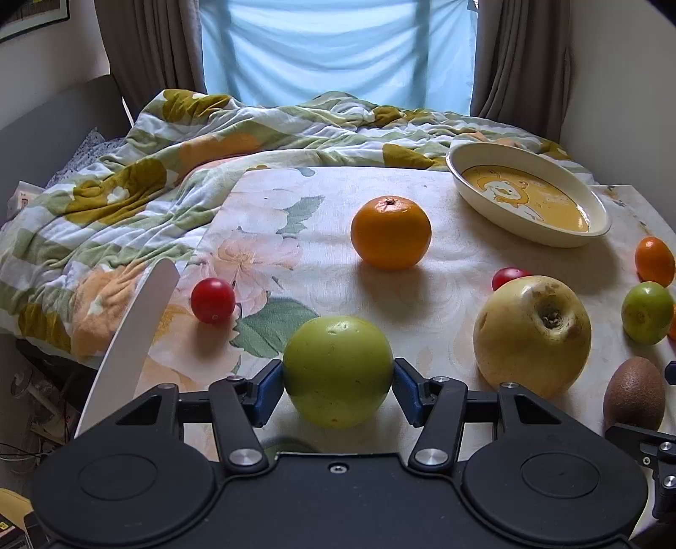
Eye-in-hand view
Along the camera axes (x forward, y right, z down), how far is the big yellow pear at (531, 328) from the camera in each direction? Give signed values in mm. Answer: (130, 92, 16)
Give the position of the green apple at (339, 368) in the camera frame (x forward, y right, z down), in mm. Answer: (124, 0, 30)
